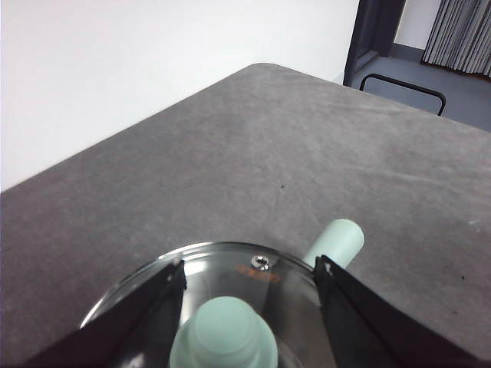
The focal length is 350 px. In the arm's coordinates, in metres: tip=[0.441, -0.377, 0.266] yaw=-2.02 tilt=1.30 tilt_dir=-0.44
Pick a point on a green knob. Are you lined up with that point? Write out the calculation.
Green knob: pixel (222, 337)
Spot straight below the gripper: (254, 335)
Offset right in the image ≈ -0.013 m
Offset up in the image ≈ -0.002 m
Image right, in the arm's axes = (cos(yaw), sin(yaw)) = (cos(-2.02), sin(-2.02)) = (-0.434, -0.901)
Image up, in the arm's axes = (-sin(yaw), cos(yaw)) = (0.901, -0.434)
Move = offset right × image right + offset up × image up = -0.013 × (-0.434, -0.901) + (-0.002) × (0.901, -0.434) = (0.004, 0.013) m
Target = tip + move = (0.441, -0.377) + (0.004, 0.013) = (0.445, -0.364) m
Distance to move = √(0.004² + 0.013²) = 0.014 m
Lined up (within 0.02 m)? 0.014 < 0.02, so yes
